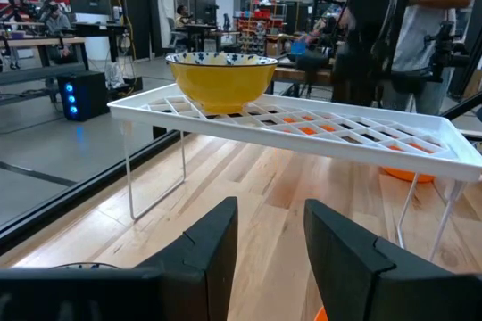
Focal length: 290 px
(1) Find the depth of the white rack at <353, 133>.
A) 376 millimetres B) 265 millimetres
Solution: B
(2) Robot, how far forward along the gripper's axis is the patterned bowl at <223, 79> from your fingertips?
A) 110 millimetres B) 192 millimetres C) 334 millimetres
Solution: B
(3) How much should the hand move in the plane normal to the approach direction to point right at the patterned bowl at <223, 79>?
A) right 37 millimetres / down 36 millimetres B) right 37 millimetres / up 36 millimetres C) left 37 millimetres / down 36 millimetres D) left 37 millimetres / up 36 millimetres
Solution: D
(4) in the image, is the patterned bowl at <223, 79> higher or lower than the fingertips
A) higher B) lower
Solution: A
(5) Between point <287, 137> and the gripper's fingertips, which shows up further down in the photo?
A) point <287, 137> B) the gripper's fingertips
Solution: B
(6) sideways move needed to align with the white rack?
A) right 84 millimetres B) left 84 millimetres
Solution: A
